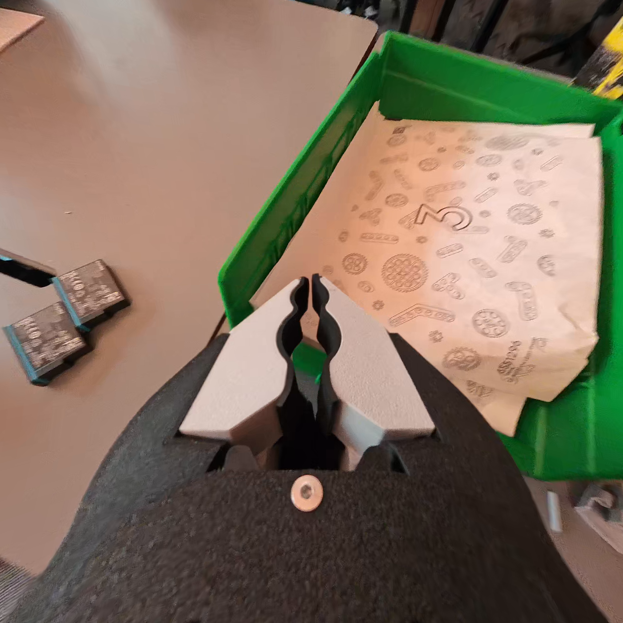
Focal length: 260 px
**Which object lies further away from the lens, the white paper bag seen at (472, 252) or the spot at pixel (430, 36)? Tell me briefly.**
Looks like the spot at pixel (430, 36).

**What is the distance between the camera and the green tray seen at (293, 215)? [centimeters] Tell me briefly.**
Depth: 18.3 centimetres.

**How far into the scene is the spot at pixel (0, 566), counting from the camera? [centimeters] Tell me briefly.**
Somewhere near 17.4 centimetres.

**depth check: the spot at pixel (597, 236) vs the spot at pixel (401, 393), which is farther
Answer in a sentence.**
It's the spot at pixel (597, 236).

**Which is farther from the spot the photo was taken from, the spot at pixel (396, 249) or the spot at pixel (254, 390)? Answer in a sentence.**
The spot at pixel (396, 249) is the more distant one.

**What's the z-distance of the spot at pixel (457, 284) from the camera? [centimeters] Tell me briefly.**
Roughly 17.4 centimetres.

